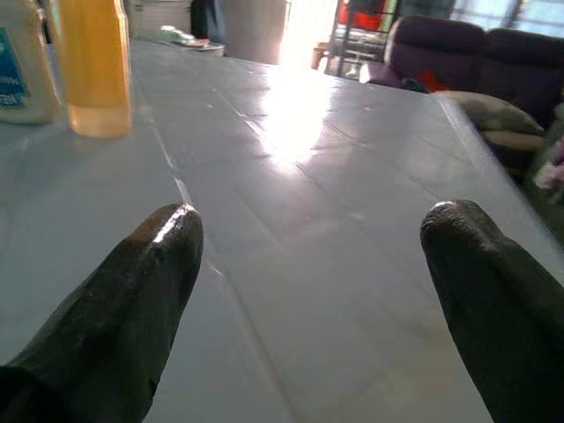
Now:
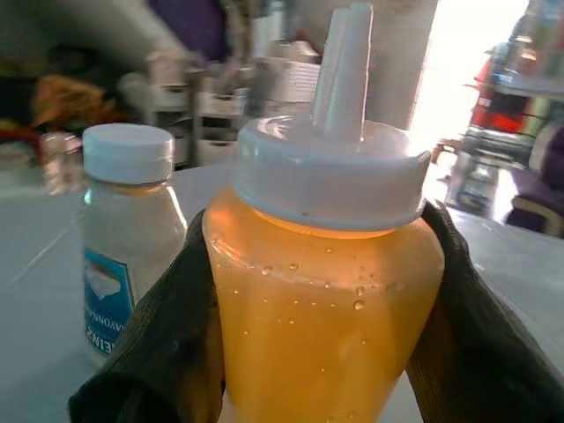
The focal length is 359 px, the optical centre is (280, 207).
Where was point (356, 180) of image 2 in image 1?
out of view
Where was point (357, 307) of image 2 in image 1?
out of view
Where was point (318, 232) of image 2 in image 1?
out of view
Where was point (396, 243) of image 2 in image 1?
out of view
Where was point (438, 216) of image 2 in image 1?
on the gripper
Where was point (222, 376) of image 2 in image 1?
out of view
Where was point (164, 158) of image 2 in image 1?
out of view
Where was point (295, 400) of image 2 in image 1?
out of view
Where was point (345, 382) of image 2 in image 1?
out of view
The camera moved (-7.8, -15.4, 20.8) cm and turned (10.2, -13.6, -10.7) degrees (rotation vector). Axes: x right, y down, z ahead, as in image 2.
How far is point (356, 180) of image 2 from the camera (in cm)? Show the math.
Same point in image 1: out of view, so can't triangulate
Estimated depth ~ 5.5 cm
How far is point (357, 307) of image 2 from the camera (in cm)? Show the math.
Same point in image 1: out of view, so can't triangulate
Estimated depth ~ 5.7 cm
